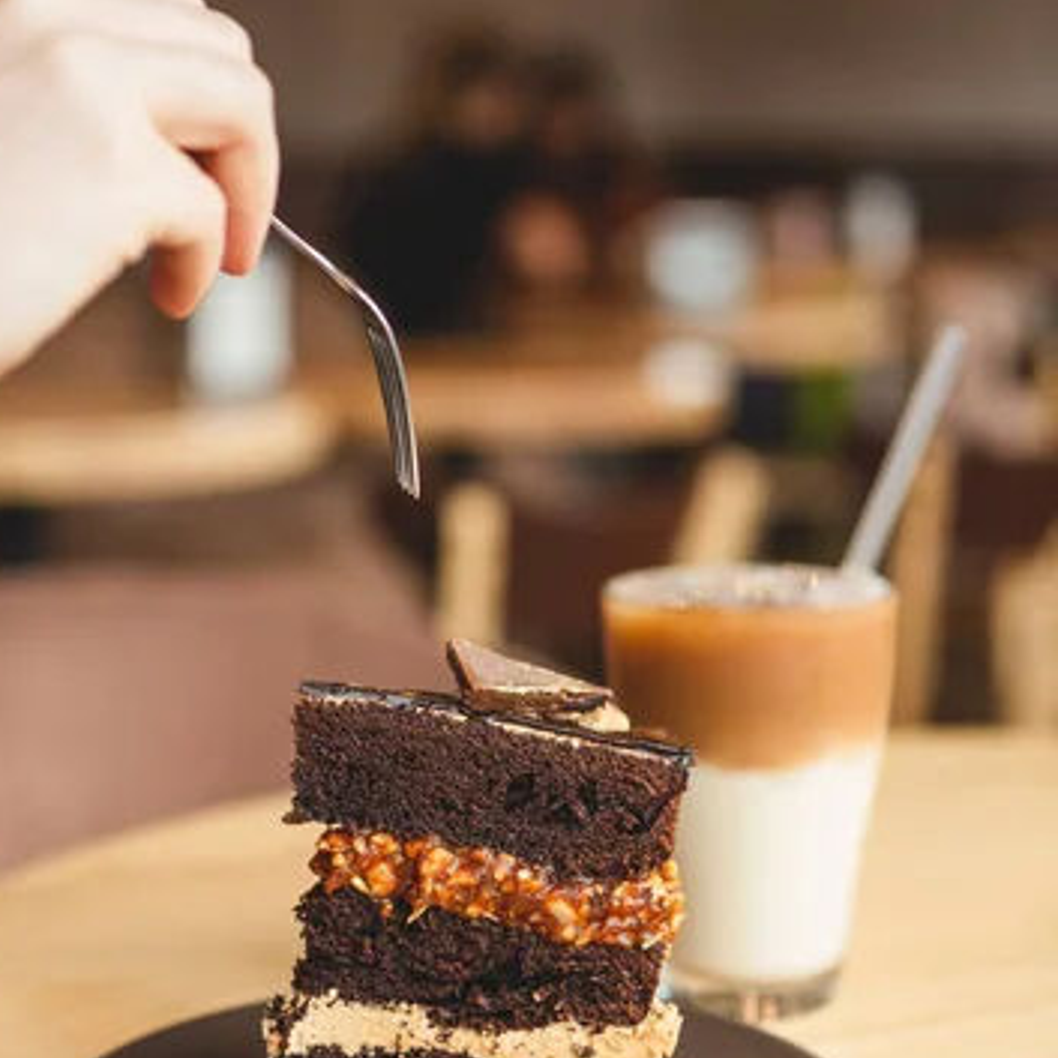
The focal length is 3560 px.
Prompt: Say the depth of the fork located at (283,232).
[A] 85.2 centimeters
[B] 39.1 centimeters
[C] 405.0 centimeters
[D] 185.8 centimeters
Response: [A] 85.2 centimeters

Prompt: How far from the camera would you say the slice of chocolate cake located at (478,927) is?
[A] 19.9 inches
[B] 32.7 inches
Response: [B] 32.7 inches

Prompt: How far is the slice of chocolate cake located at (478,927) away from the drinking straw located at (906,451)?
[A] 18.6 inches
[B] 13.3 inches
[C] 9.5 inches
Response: [C] 9.5 inches

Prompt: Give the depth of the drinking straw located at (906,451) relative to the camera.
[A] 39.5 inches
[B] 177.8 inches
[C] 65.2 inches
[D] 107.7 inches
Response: [A] 39.5 inches

